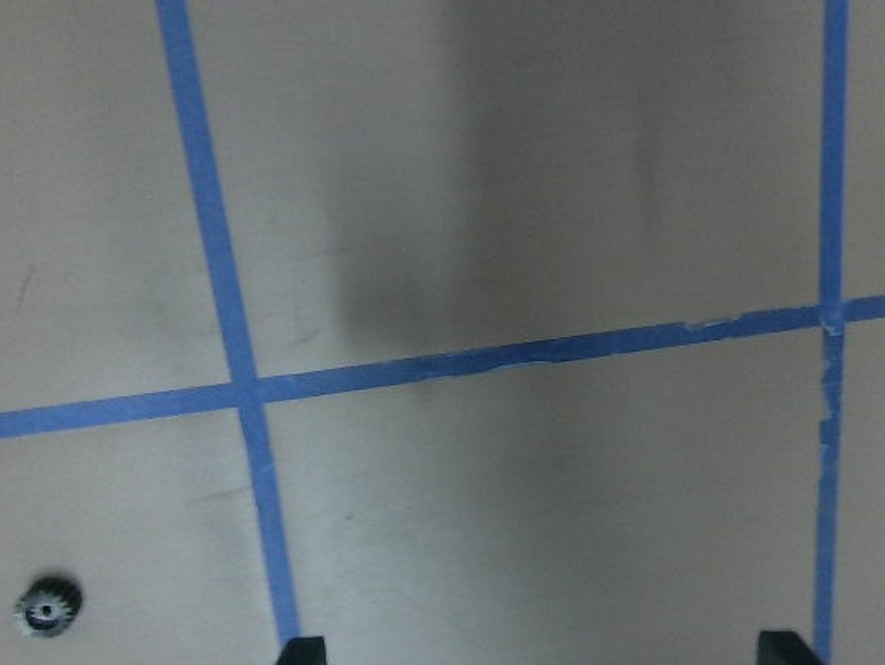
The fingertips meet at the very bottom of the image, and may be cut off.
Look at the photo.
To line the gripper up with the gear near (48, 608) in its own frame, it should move 7.4 in left and 1.9 in down.
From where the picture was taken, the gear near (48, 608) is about 11.8 in away.
